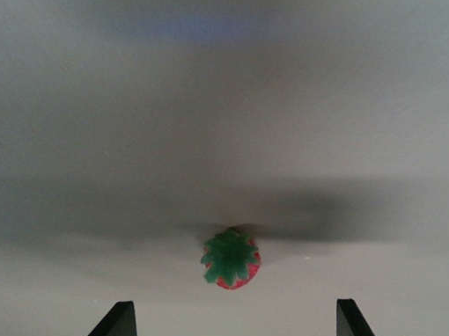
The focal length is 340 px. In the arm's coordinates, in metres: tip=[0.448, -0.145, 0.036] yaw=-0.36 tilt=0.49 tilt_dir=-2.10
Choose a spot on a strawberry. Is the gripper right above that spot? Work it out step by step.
Strawberry: at (231, 259)
Spot straight below the gripper: (242, 268)
Error right in the image: about -0.007 m
Error up in the image: about 0.004 m
Image right, in the arm's axes = (cos(yaw), sin(yaw)) = (cos(-0.36), sin(-0.36)) = (0.936, -0.352)
Image up, in the arm's axes = (-sin(yaw), cos(yaw)) = (0.352, 0.936)
Move = error right * image right + error up * image up = -0.007 * (0.936, -0.352) + 0.004 * (0.352, 0.936) = (-0.005, 0.006) m
Target = tip + move = (0.448, -0.145) + (-0.005, 0.006) = (0.443, -0.139) m
Length of the move = sqrt((-0.005)^2 + 0.006^2) = 0.008 m
Lined up (within 0.02 m)? 0.008 < 0.02, so yes
